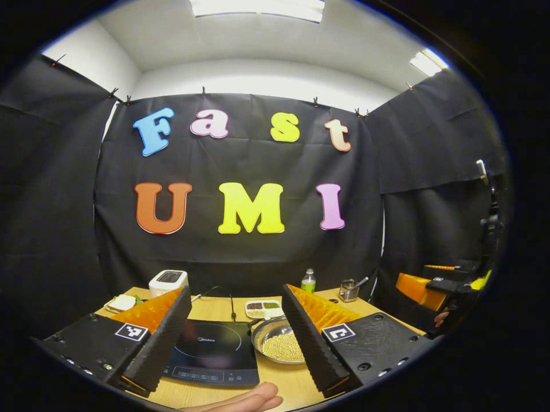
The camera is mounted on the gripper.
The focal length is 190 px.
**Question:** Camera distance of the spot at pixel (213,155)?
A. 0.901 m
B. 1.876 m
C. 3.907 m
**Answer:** A

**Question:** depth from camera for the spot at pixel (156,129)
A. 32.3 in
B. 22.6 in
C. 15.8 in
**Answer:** A

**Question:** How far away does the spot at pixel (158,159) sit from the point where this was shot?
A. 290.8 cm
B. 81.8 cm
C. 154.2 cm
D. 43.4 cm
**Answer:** B

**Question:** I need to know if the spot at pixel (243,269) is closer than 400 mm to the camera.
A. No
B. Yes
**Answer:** A

